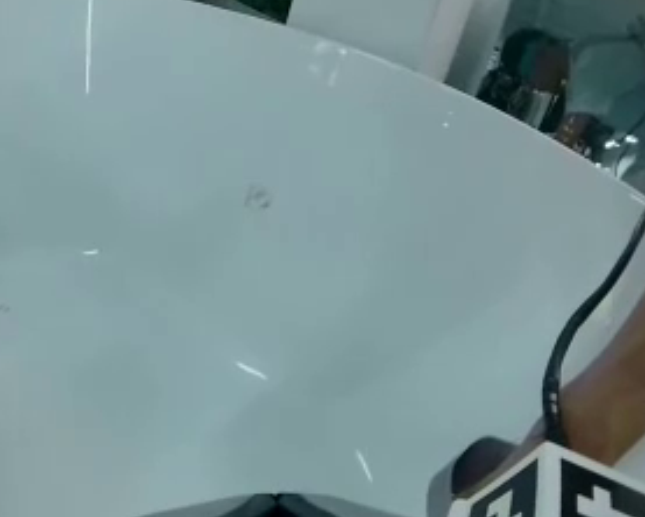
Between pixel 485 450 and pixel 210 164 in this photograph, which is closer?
pixel 485 450

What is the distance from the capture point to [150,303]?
0.471 metres

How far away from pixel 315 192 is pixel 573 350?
32.2cm

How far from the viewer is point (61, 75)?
1.590ft

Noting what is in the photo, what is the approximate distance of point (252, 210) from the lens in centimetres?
46.2

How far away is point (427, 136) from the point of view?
359 mm

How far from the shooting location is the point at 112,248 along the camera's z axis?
0.521 meters

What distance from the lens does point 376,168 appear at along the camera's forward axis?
387 millimetres

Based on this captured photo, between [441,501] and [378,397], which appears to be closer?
[441,501]

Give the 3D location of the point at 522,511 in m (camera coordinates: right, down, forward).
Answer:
(0.078, 0.090, 0.102)

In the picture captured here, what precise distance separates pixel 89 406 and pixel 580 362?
0.540 metres

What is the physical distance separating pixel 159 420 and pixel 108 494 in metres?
0.104

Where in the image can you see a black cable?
(576,320)

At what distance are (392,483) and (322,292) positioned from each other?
24.1cm

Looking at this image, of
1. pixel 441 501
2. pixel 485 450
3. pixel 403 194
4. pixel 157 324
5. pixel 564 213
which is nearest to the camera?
pixel 441 501

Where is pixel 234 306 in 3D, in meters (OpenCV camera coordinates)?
(-0.122, 0.064, 0.473)

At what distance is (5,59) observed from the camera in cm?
44.2

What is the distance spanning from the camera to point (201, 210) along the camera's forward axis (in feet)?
1.616
